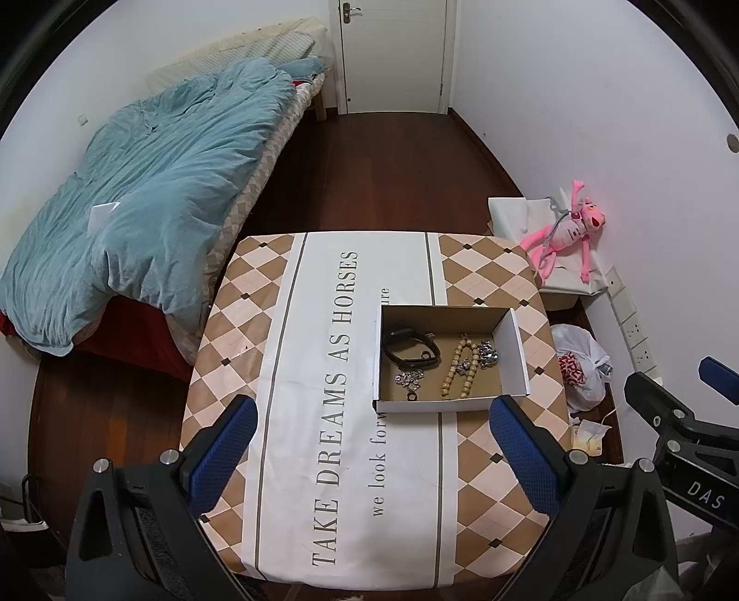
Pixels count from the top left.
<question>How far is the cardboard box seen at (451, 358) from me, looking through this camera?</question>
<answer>~383 mm</answer>
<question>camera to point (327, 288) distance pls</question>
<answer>~452 mm</answer>
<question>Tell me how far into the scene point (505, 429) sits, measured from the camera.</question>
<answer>~94 mm</answer>
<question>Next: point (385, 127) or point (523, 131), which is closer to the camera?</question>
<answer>point (523, 131)</answer>
